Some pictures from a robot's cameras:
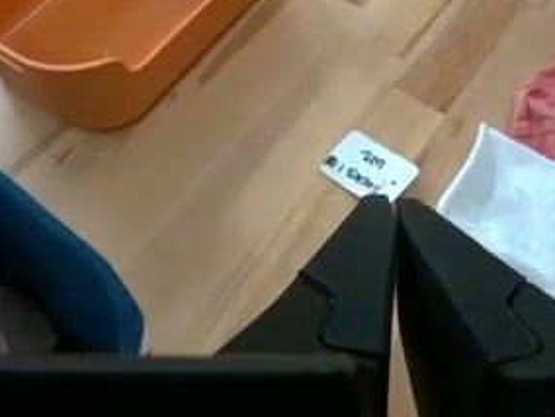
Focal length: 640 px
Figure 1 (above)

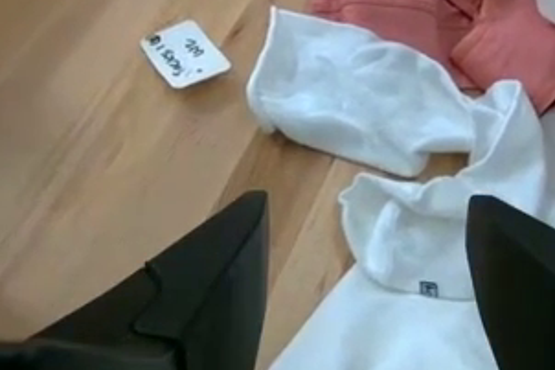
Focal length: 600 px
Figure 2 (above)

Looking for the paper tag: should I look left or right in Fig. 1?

right

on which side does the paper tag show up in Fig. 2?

left

